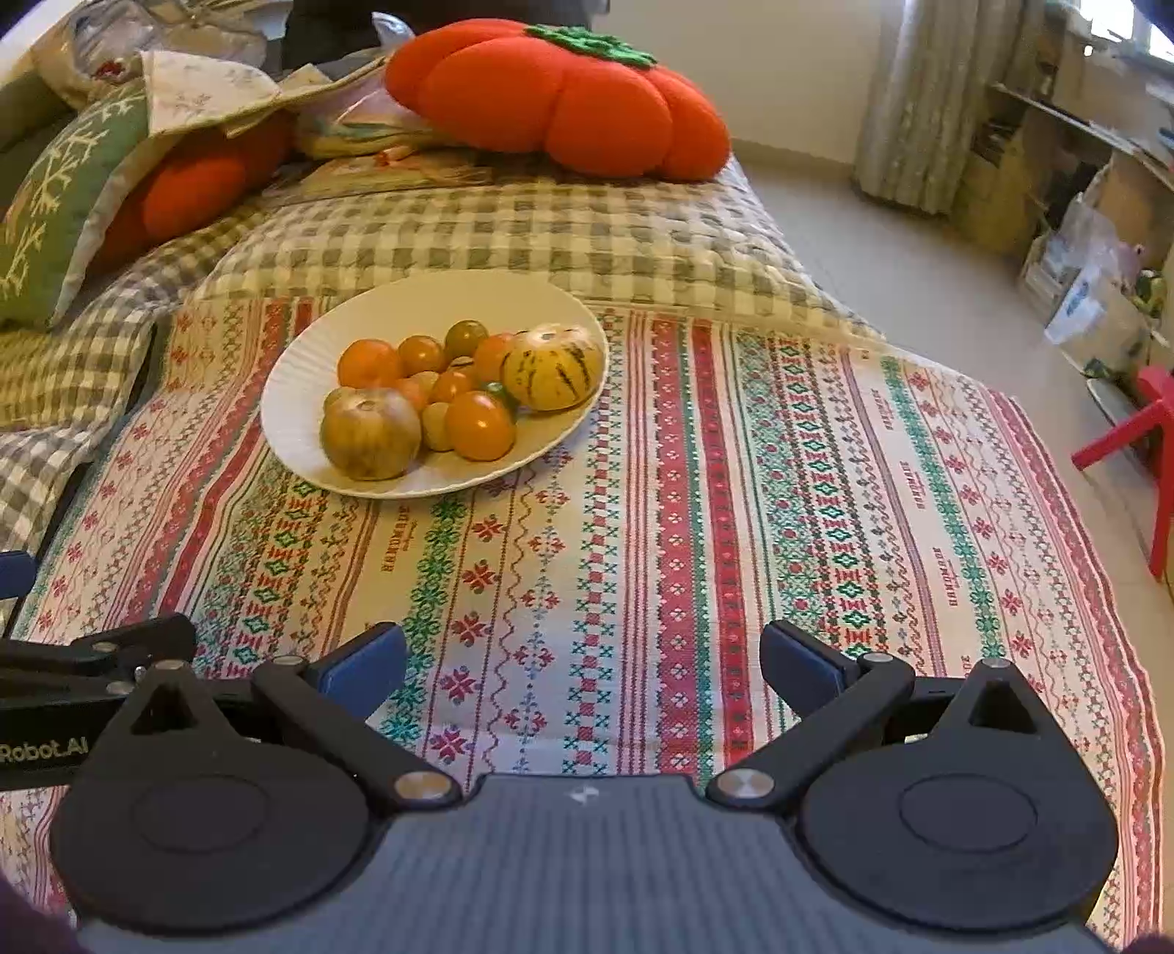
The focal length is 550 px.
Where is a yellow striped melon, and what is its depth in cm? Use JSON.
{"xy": [557, 366], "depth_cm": 26.0}
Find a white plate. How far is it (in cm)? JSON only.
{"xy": [307, 366], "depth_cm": 31.6}
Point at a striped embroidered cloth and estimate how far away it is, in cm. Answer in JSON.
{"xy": [732, 515], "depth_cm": 29.6}
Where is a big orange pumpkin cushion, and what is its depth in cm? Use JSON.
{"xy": [557, 101], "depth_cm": 37.3}
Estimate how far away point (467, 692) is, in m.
0.23
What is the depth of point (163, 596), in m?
0.25
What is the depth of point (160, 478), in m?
0.30
